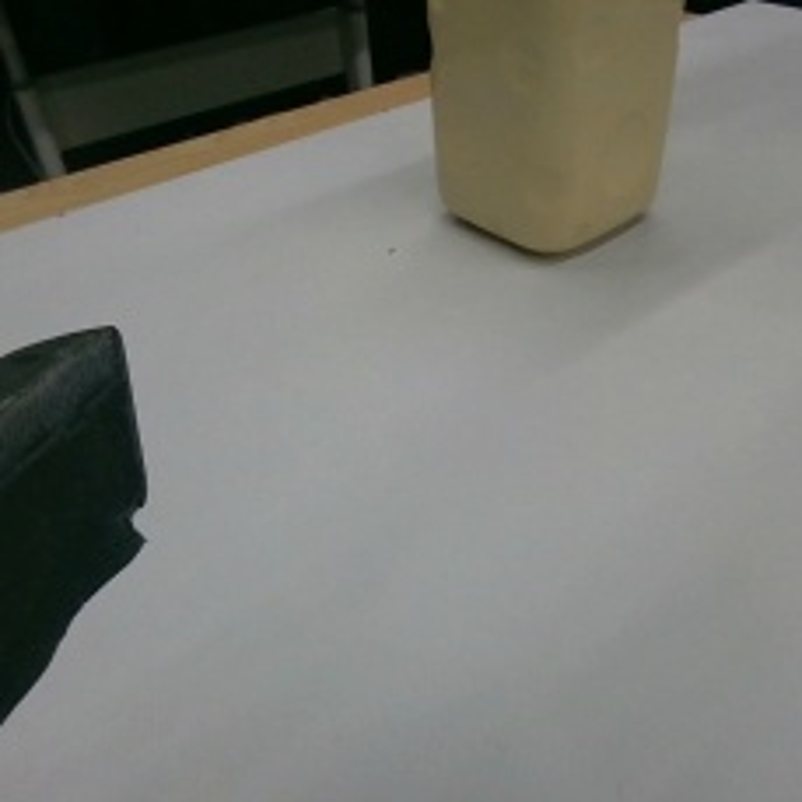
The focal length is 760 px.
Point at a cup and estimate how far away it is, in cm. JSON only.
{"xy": [555, 99], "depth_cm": 28.3}
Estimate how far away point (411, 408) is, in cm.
26.0
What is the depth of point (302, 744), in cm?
17.0
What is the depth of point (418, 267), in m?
0.33
